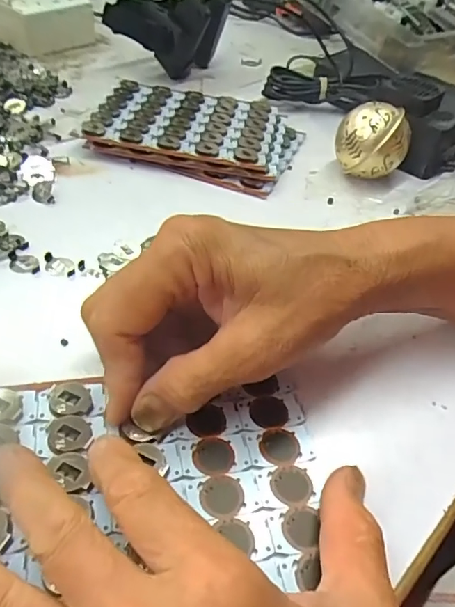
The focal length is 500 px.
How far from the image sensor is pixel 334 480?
20.4cm

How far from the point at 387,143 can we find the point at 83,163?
0.749ft

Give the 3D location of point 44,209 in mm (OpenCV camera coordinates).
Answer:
(-123, -63, 339)

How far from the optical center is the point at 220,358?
0.20 metres

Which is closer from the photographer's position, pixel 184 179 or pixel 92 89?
pixel 184 179

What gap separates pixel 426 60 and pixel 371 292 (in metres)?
0.42

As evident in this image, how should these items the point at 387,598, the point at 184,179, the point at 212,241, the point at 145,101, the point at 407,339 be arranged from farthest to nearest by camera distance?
the point at 145,101 > the point at 184,179 > the point at 407,339 > the point at 212,241 > the point at 387,598

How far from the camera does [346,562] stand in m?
0.17

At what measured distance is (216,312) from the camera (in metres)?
0.21

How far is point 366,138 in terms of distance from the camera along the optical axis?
1.222 feet

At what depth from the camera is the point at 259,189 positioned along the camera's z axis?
1.236 feet

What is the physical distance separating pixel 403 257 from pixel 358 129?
18.9cm

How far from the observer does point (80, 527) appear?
0.16m

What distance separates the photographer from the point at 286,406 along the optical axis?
0.24 metres

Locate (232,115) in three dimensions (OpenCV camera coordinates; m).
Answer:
(0.004, -0.161, 0.430)

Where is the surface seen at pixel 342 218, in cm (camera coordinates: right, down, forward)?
(8.4, -6.1, 36.7)

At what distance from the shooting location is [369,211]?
0.38 metres

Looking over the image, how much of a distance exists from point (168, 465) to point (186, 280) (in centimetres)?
7.9

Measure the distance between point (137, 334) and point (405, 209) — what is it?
10.32 inches

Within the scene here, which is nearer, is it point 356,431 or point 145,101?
point 356,431

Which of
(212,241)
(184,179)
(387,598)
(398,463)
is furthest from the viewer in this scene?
(184,179)

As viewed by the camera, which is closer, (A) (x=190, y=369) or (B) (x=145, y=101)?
(A) (x=190, y=369)

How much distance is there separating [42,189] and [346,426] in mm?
254
